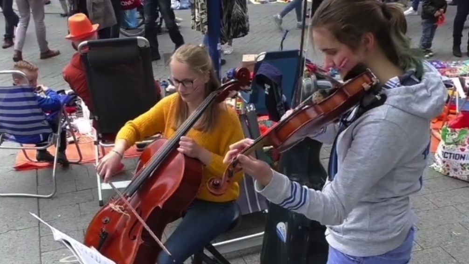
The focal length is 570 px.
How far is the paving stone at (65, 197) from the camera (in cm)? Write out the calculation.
Edges: (40, 203), (97, 200)
True size ≈ 39.7 cm
Size in pixels = sqrt((97 - 40)^2 + (203 - 200)^2) = 57 px
Depth = focal length * true size / size in pixels = 570 * 39.7 / 57 = 397.0 cm
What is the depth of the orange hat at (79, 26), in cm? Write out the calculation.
Edges: (67, 25), (99, 25)
True size ≈ 24.4 cm
Size in pixels = 99 - 67 = 32 px
Depth = focal length * true size / size in pixels = 570 * 24.4 / 32 = 434.6 cm
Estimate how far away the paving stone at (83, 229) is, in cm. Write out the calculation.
Edges: (57, 216), (88, 228)
True size ≈ 21.1 cm
Size in pixels = sqrt((88 - 57)^2 + (228 - 216)^2) = 33 px
Depth = focal length * true size / size in pixels = 570 * 21.1 / 33 = 364.5 cm
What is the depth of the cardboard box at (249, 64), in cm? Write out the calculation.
Edges: (250, 53), (250, 72)
True size ≈ 15.6 cm
Size in pixels = 72 - 53 = 19 px
Depth = focal length * true size / size in pixels = 570 * 15.6 / 19 = 468.0 cm
